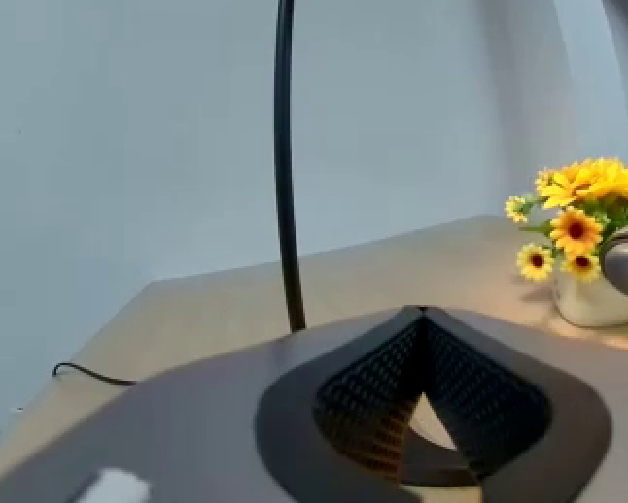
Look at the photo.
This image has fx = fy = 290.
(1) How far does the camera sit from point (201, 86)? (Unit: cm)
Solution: 70.5
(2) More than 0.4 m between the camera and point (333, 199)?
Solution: Yes.
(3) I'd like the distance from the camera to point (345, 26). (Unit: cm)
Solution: 73.5
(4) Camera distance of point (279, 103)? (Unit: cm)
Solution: 19.5
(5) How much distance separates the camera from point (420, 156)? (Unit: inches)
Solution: 33.8
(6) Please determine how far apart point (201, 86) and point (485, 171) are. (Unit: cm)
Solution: 96.7
